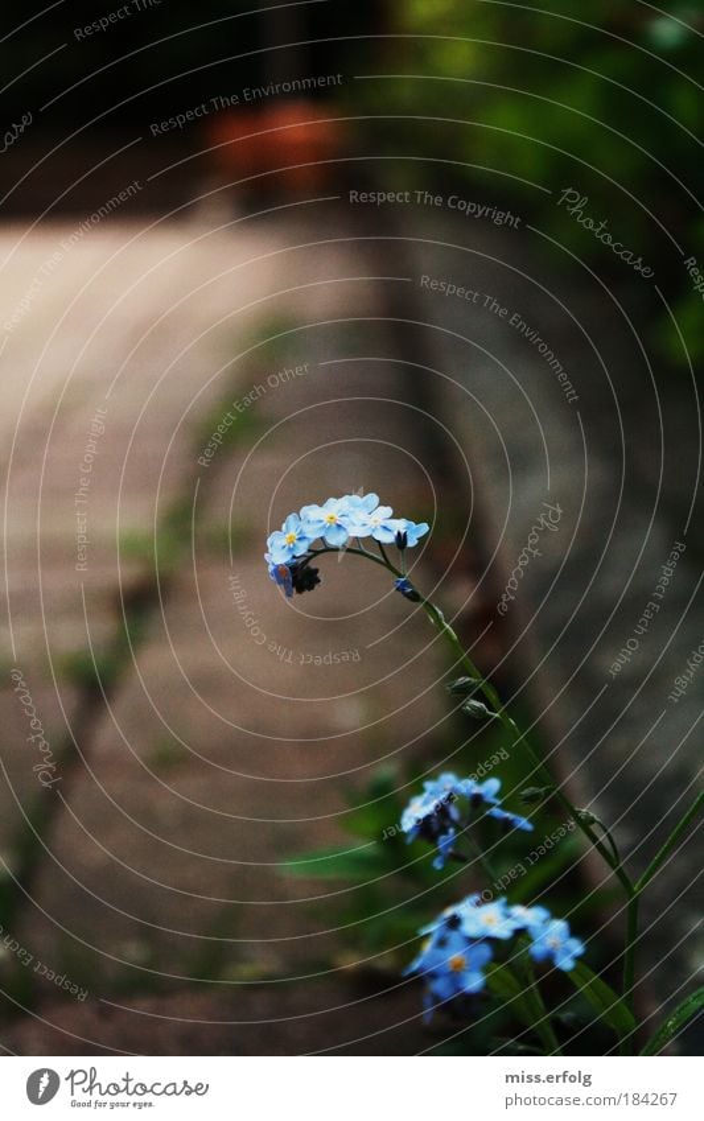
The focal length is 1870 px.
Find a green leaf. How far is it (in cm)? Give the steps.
Pixel: (602, 1000)
Endpoints: (575, 967), (632, 1031)
Span in pixels = √((632 - 575)² + (1031 - 967)²) = 86 px
Actual span ≈ 1.6 cm
Distance = focal length × actual span / span in pixels = 1870 × 1.6 / 86 = 34.8 cm
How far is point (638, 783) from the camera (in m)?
0.518
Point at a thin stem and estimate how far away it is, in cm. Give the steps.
Pixel: (498, 712)
Endpoints: (361, 548), (630, 894)
Span in pixels = √((630 - 361)² + (894 - 548)²) = 438 px
Actual span ≈ 8.0 cm
Distance = focal length × actual span / span in pixels = 1870 × 8.0 / 438 = 34.2 cm
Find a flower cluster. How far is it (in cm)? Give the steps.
Pixel: (480, 942)
Endpoints: (406, 971), (567, 924)
Span in pixels = √((567 - 406)² + (971 - 924)²) = 168 px
Actual span ≈ 3.2 cm
Distance = focal length × actual span / span in pixels = 1870 × 3.2 / 168 = 35.6 cm
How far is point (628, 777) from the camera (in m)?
0.523
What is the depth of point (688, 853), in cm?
47.8
